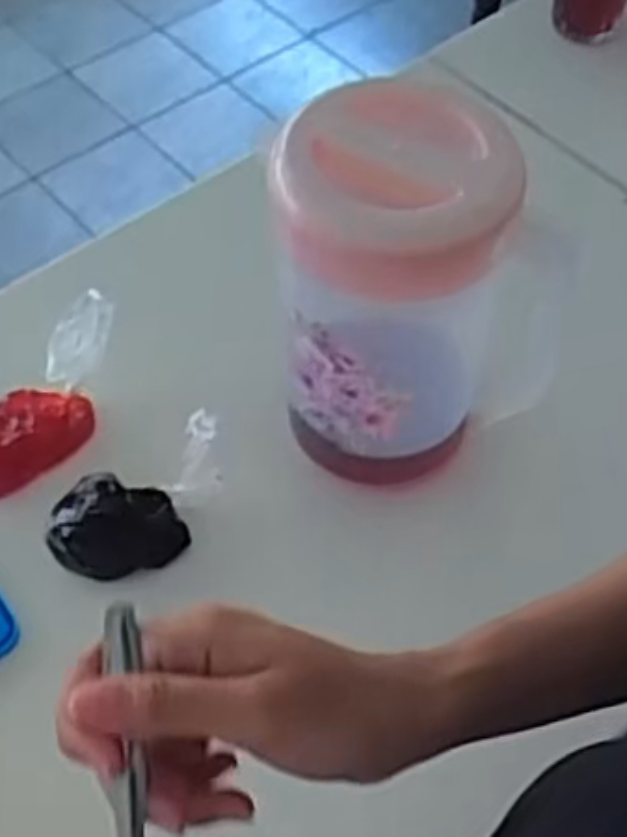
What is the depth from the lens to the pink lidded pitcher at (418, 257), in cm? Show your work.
Edges: (398, 76), (398, 484)
Actual size across the line of sight ≈ 22.9 cm
Apparent size = 484 - 76 = 408 px
Focal length ≈ 1190 px
Distance from the camera = focal length * actual size / apparent size = 1190 * 22.9 / 408 = 66.8 cm
